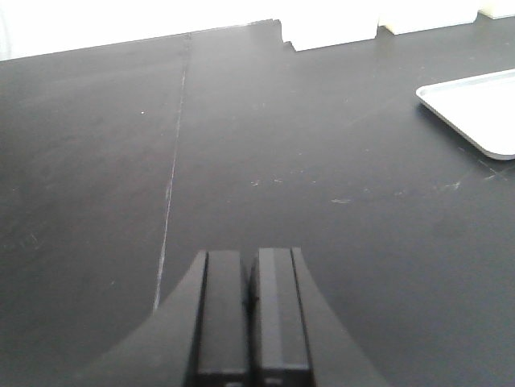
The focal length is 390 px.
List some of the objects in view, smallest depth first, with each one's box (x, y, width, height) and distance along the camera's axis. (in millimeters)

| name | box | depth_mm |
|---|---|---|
| white tray | [416, 69, 99, 91] | 402 |
| white box | [279, 0, 100, 51] | 591 |

